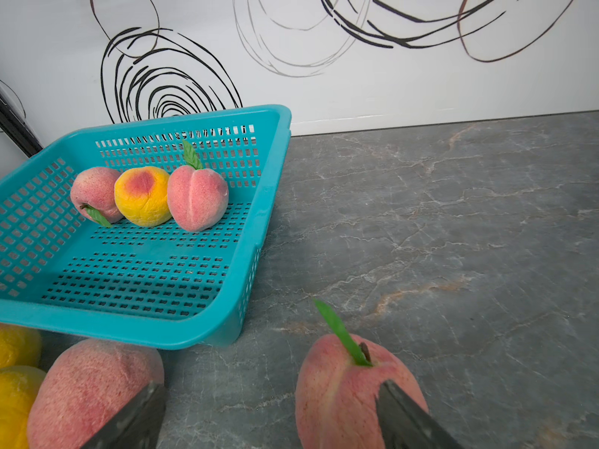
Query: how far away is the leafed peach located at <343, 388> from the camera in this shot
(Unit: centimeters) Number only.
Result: 13.6
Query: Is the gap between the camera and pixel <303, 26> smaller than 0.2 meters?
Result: No
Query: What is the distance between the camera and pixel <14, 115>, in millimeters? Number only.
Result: 531
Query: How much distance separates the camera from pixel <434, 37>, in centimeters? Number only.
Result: 38.7
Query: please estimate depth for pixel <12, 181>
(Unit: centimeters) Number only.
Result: 27.0
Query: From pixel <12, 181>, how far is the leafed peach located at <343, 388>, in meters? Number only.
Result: 0.419
